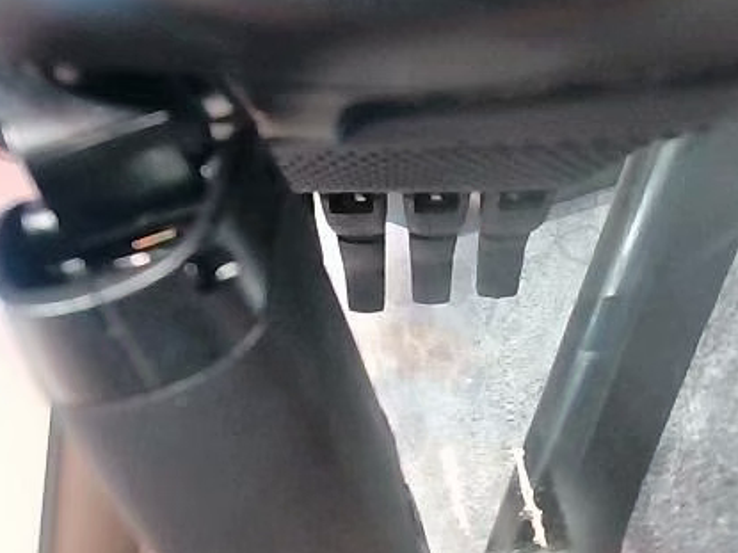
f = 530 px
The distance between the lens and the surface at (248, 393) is 6.6 centimeters.
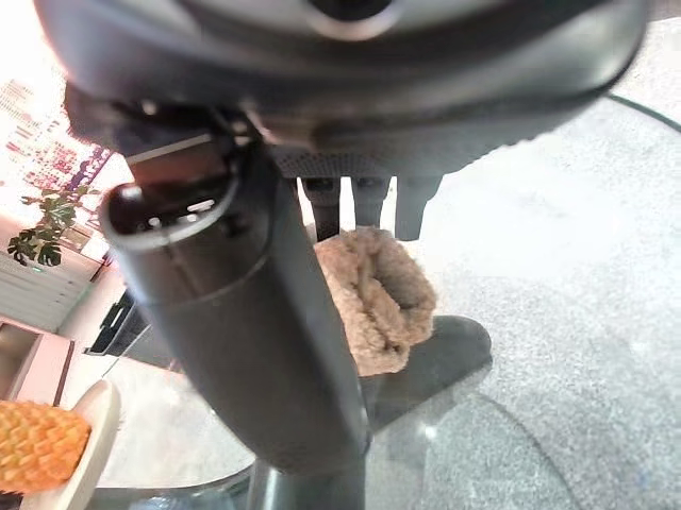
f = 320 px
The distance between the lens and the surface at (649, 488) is 31.2 centimeters.
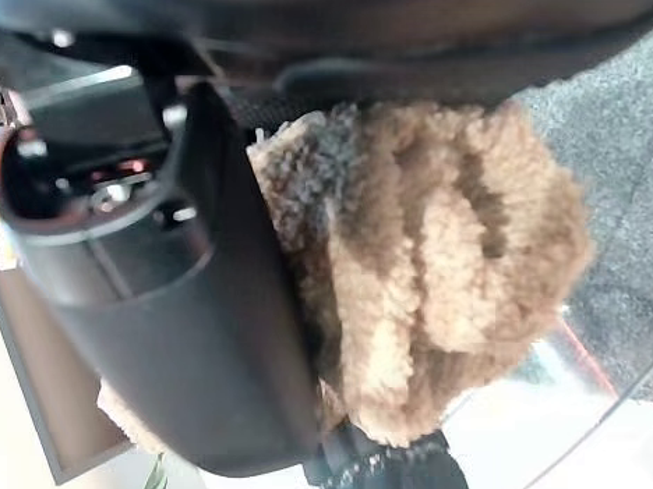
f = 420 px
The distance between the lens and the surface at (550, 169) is 7.7 centimeters.
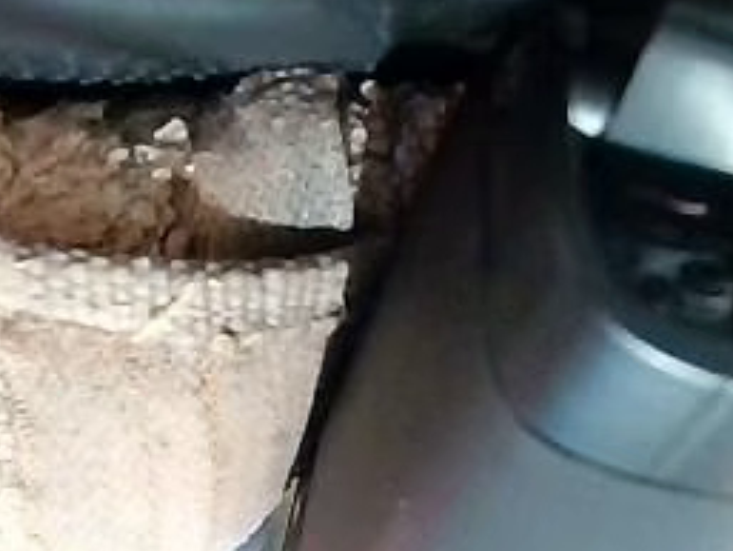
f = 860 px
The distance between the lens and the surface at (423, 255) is 7.5 centimeters.
